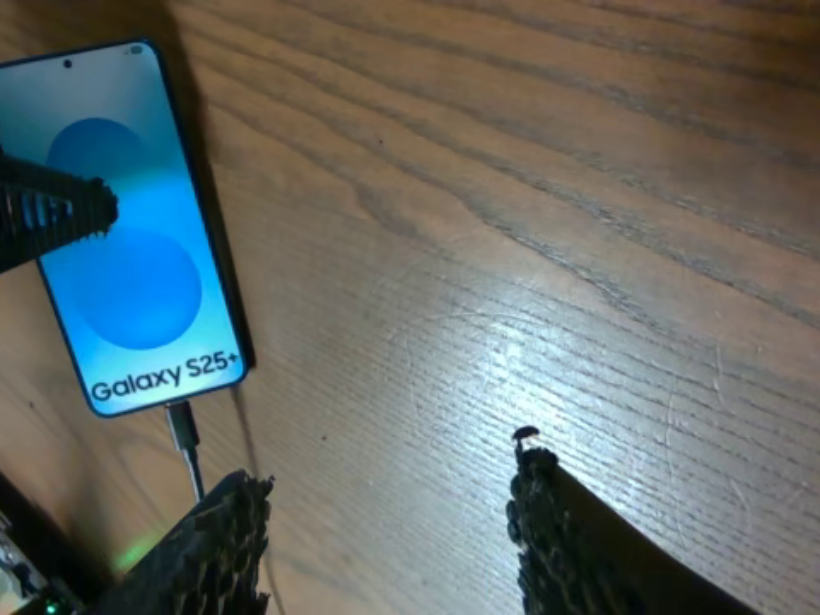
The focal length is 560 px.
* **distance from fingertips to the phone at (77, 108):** 206 mm
